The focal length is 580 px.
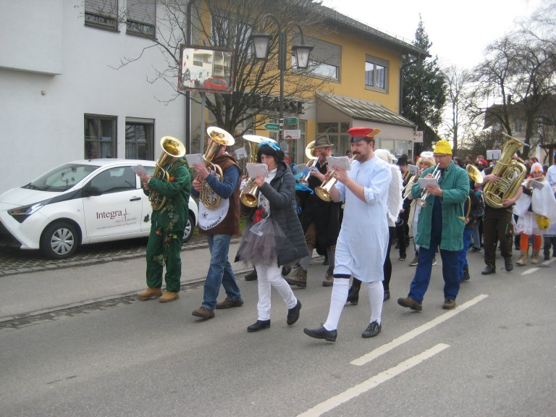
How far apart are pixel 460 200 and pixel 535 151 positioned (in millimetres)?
42783

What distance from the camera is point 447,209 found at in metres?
6.45

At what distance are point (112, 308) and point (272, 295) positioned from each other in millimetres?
2027

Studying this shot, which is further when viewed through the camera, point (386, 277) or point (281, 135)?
point (281, 135)

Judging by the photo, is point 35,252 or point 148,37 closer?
point 35,252

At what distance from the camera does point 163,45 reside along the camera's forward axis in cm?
1452

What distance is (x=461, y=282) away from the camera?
27.6 feet

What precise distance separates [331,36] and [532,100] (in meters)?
17.4

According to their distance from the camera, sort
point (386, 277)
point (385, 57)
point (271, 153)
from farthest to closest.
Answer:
point (385, 57) → point (386, 277) → point (271, 153)

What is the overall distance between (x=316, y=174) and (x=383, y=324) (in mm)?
1736

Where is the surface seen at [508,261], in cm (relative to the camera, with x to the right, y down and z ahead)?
(375, 86, 941)

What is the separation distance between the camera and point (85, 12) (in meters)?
14.1

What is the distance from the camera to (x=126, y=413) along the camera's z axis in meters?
3.88

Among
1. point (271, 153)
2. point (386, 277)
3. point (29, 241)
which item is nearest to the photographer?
point (271, 153)

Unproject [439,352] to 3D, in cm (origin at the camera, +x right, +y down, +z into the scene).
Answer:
(145, 129, 520)

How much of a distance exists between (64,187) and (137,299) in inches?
131

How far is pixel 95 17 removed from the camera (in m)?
14.4

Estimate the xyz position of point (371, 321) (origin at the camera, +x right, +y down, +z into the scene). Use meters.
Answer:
(0.92, 1.11, 5.70)

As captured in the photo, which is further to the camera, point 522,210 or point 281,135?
point 281,135

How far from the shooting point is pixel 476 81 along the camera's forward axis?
36.9 meters

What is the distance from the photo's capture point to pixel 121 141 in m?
15.2

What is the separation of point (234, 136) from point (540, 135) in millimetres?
27605

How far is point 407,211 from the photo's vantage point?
11156 millimetres
